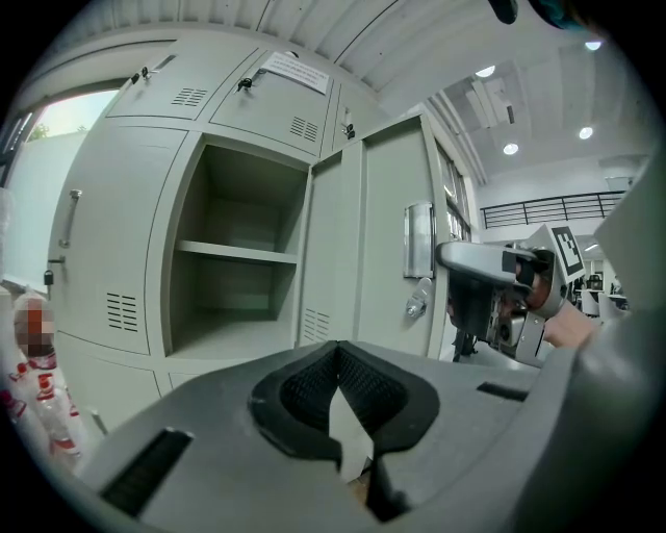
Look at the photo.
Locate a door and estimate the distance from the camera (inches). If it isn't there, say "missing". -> (385, 239), 8.7 inches
